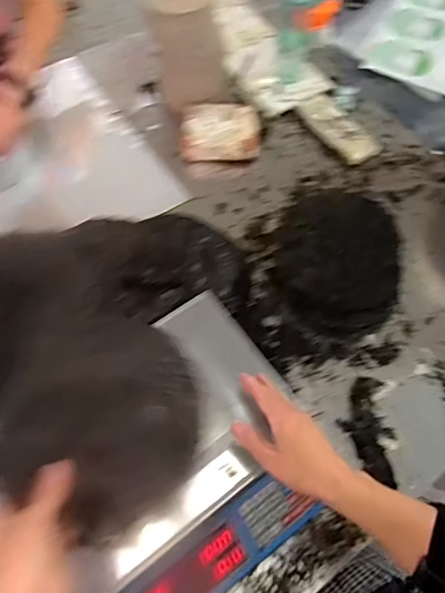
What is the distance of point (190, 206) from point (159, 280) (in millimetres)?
288

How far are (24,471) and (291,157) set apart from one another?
79.8 centimetres

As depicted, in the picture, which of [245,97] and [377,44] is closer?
[245,97]

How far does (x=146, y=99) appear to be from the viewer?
1161 mm

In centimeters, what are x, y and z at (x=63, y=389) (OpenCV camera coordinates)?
(-15.4, 9.1, 49.3)

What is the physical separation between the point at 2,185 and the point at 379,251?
2.408 feet

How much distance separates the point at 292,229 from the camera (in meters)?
0.851

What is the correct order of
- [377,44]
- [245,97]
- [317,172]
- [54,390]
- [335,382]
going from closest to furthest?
[54,390], [335,382], [317,172], [245,97], [377,44]

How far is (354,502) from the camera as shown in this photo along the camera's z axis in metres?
0.447

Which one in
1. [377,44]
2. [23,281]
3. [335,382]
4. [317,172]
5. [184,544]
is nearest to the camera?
[184,544]

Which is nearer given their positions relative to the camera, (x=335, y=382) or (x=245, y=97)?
(x=335, y=382)

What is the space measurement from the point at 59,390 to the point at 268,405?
0.688 ft

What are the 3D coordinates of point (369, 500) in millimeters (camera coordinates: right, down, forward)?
(136, 188, 446)

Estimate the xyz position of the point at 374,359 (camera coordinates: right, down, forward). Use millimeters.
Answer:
(264, 108, 827)

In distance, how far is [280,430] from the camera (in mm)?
491

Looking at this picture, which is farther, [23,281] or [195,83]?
[195,83]

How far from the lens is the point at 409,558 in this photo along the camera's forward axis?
0.424m

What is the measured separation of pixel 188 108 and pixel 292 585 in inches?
35.62

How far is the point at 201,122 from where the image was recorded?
992 millimetres

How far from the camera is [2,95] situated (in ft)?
3.195

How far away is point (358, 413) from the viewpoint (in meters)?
0.768

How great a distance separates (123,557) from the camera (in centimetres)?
53.9

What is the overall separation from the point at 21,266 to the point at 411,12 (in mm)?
1554
